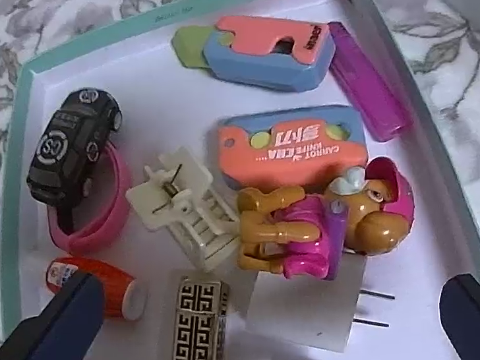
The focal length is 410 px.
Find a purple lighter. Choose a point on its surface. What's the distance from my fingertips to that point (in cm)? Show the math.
Where the fingertips would meet: at (272, 268), depth ≈ 12.9 cm
Purple lighter: at (371, 81), depth ≈ 21.0 cm
Ahead = object depth − fingertip depth = 21.0 − 12.9 = 8.1 cm
Right of the fingertips ≈ 5.4 cm
Down from the fingertips ≈ -7.6 cm
Distance = √(ahead² + right² + down²) = √(8.1² + 5.4² + (-7.6)²) = 12.4 cm
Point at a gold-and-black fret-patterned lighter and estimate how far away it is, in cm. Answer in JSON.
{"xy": [196, 358], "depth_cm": 15.7}
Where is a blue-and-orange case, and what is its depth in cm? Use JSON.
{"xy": [269, 51], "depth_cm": 20.9}
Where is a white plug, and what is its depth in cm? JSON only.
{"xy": [308, 305], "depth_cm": 14.9}
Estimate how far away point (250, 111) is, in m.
0.223
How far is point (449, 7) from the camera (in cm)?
23.8
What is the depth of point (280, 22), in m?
0.215
